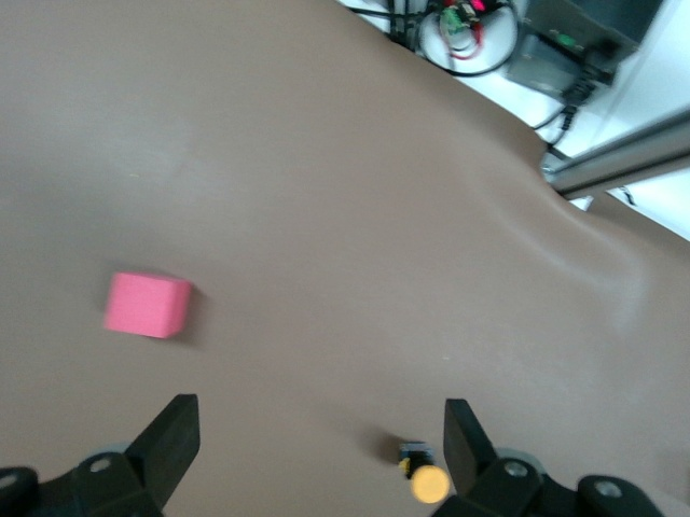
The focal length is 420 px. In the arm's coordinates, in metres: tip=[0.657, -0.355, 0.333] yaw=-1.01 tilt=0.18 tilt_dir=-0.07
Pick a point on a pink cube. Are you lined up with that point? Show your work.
Pink cube: at (147, 304)
Going straight down, the gripper lands at: (310, 332)
Offset right in the picture ≈ -0.167 m
Offset up in the picture ≈ 0.040 m
Picture right, in the arm's axes = (cos(yaw), sin(yaw)) = (cos(-1.01), sin(-1.01)) = (0.532, -0.847)
Picture up, in the arm's axes = (-sin(yaw), cos(yaw)) = (0.847, 0.532)
Move = offset right × picture right + offset up × picture up = -0.167 × (0.532, -0.847) + 0.040 × (0.847, 0.532) = (-0.055, 0.163) m
New position = tip + move = (0.657, -0.355) + (-0.055, 0.163) = (0.602, -0.192) m
Distance to move = √((-0.055)² + 0.163²) = 0.172 m
Lined up (within 0.02 m)? 0.172 ≥ 0.02, so no
